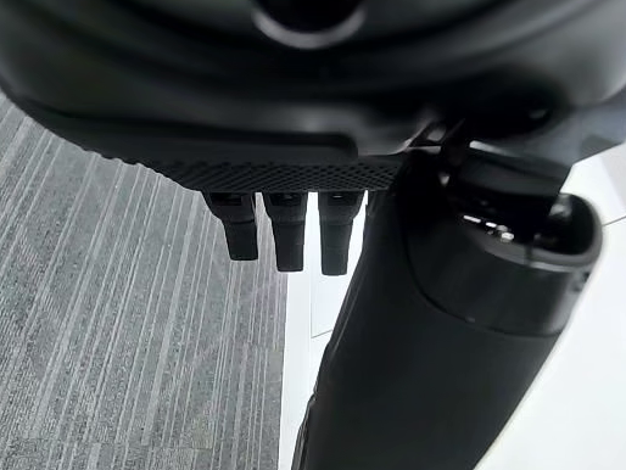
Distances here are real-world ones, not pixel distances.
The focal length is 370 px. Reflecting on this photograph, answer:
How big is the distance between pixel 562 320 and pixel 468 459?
0.04 metres

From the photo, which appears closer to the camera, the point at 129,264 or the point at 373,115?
the point at 373,115

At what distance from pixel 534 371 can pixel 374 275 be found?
1.32 inches

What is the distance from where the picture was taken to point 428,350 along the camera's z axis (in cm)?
6.5

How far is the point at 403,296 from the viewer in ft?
0.21

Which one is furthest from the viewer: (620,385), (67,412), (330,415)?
(67,412)

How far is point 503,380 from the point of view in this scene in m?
0.07

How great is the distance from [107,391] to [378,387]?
2.119 feet

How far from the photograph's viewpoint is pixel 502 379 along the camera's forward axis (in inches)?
2.54

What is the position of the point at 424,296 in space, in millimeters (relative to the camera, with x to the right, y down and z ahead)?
(19, 10, 62)

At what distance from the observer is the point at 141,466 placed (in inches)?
22.34

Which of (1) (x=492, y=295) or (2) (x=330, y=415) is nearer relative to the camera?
(1) (x=492, y=295)

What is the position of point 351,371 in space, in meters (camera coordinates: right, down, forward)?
(0.008, 0.028, 0.075)

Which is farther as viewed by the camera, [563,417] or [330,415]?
[563,417]

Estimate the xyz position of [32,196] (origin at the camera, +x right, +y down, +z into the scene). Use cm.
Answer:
(-46.3, -6.2, 63.0)

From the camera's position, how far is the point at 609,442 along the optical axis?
37.1cm

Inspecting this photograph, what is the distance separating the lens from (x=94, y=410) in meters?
0.56

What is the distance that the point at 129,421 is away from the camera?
0.58m

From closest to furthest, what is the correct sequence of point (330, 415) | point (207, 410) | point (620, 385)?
point (330, 415) < point (620, 385) < point (207, 410)

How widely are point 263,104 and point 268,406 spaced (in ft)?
2.59

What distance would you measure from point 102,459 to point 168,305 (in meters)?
0.26

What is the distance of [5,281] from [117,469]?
324 millimetres

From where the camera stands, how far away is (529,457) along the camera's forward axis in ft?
1.38
